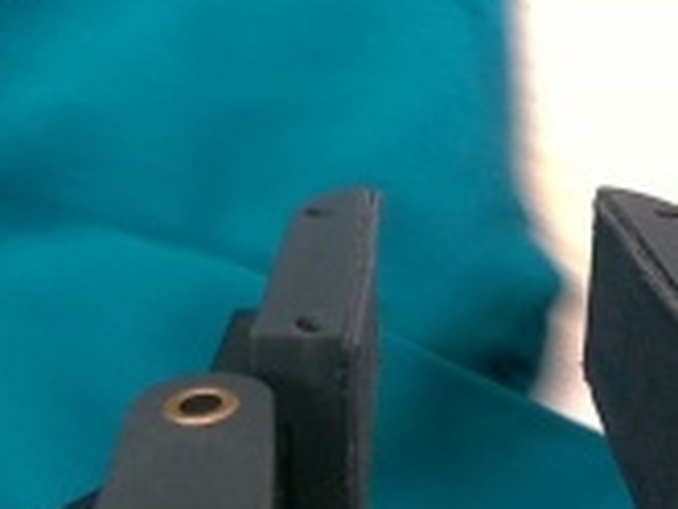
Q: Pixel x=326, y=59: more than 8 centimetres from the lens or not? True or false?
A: true
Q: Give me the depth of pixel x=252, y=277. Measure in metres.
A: ~0.170 metres
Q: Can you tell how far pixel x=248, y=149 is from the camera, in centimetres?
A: ~18.7 centimetres
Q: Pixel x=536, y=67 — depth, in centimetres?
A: ~19.7 centimetres
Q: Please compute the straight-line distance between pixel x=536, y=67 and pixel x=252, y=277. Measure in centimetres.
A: ~8.1 centimetres
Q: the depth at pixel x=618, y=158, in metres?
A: ~0.182 metres
